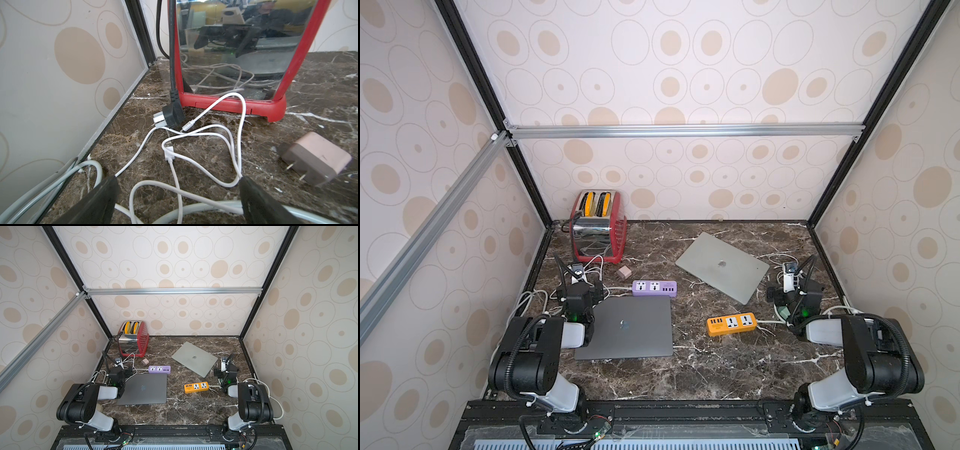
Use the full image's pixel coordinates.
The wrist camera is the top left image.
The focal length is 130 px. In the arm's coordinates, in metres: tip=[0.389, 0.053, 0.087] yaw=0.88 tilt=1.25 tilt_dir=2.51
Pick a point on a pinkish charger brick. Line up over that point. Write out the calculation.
Pinkish charger brick: at (314, 159)
Going straight down, the gripper lands at: (186, 202)
Offset right in the picture ≈ 0.144 m
Offset up in the picture ≈ 0.031 m
Picture right, in the arm's axes = (cos(yaw), sin(yaw)) = (cos(0.88), sin(0.88)) = (0.637, 0.771)
Picture up, in the arm's axes = (-sin(yaw), cos(yaw)) = (-0.771, 0.637)
Move = offset right * picture right + offset up * picture up = 0.144 * (0.637, 0.771) + 0.031 * (-0.771, 0.637) = (0.068, 0.131) m
New position = tip + move = (0.389, 0.053) + (0.068, 0.131) = (0.457, 0.184) m
Distance to move = sqrt(0.068^2 + 0.131^2) = 0.148 m
Already lined up (within 0.02 m)? 0.148 >= 0.02, so no
